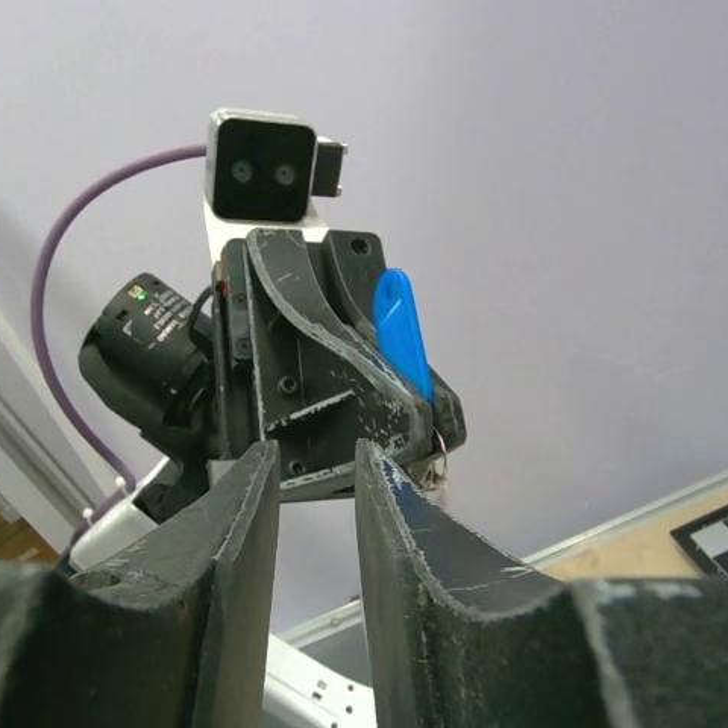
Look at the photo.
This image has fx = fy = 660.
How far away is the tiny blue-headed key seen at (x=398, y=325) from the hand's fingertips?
about 5.8 cm
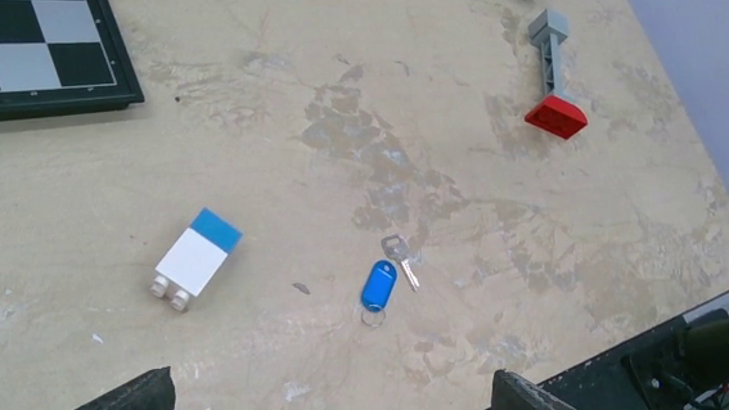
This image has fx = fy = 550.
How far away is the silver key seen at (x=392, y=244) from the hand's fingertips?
about 33.7 cm
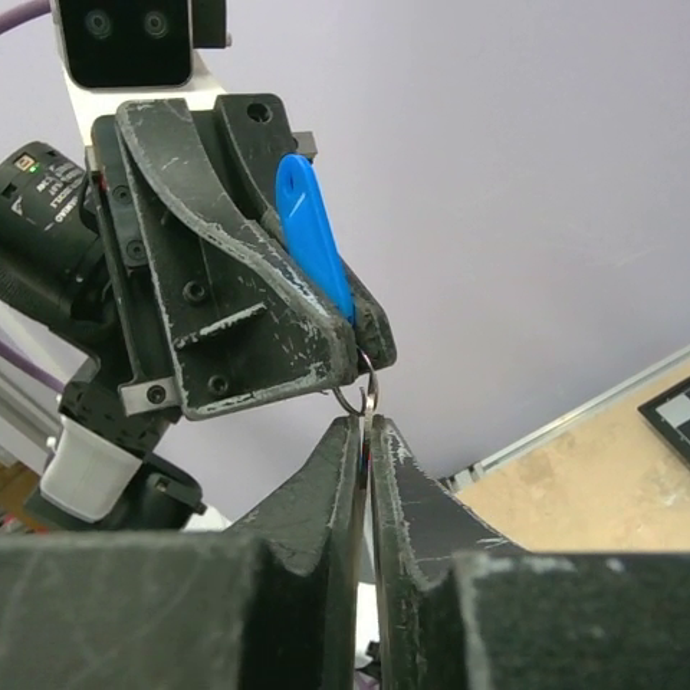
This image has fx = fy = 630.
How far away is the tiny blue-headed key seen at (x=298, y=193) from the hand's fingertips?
about 6.5 cm
